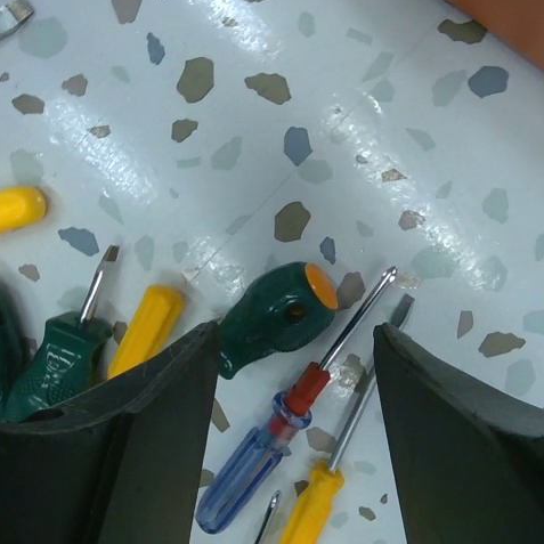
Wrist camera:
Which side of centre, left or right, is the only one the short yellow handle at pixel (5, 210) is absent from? right
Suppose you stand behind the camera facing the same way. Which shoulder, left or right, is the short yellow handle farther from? right
